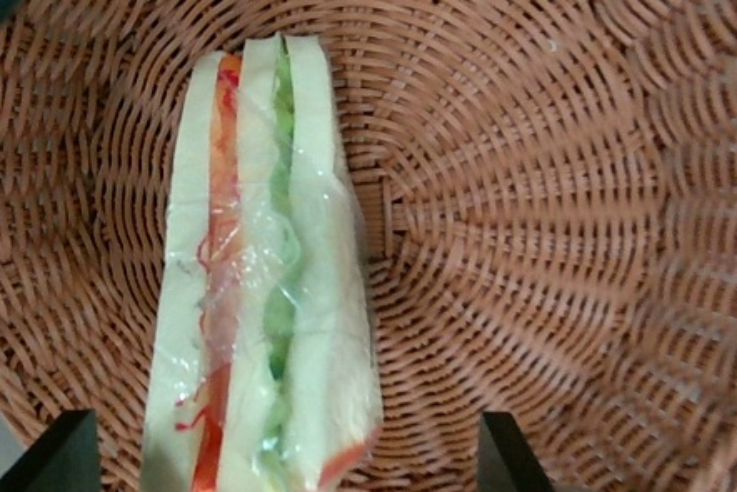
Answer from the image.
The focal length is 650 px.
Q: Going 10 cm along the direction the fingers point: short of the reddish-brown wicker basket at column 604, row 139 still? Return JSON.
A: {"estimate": false}
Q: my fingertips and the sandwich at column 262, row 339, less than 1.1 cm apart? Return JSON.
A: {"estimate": false}
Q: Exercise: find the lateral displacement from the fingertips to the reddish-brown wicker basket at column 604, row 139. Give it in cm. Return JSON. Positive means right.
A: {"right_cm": 10.3}
